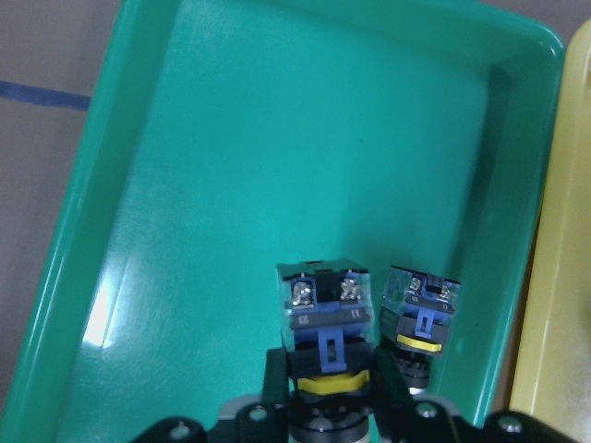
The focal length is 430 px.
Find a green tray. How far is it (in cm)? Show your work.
Position in the image: (261, 134)
Endpoints: (60, 221), (535, 221)
Span in the image = 535 - 60 = 475 px
Real span ≈ 25.7 cm
Depth = focal length · real span / span in the image = 430 · 25.7 / 475 = 23.3 cm
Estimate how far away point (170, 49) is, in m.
0.25
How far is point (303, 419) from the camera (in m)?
0.14
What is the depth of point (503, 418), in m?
0.10
